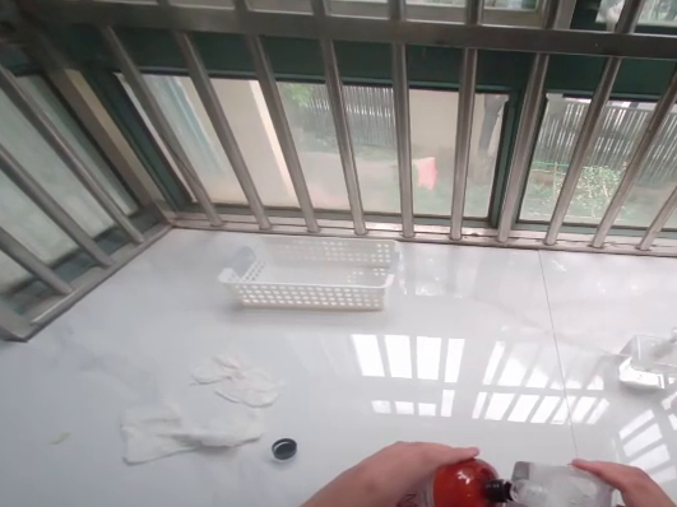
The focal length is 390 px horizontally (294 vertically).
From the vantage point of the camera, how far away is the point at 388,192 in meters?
4.36

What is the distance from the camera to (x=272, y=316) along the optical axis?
0.74 metres

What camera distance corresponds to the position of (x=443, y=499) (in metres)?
0.26

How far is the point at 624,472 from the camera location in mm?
224

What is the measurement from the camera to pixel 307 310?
2.252 feet

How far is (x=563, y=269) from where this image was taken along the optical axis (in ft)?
2.40

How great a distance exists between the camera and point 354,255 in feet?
2.47

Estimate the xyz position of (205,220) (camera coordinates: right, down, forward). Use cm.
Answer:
(-25.7, -7.7, 98.5)

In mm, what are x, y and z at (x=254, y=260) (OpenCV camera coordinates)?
(-134, 24, 772)

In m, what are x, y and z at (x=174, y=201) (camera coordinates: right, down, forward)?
(-0.325, -0.130, 1.038)

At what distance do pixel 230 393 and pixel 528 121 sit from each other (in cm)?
67.8

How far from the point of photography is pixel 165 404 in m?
0.54

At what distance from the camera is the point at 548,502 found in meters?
0.23
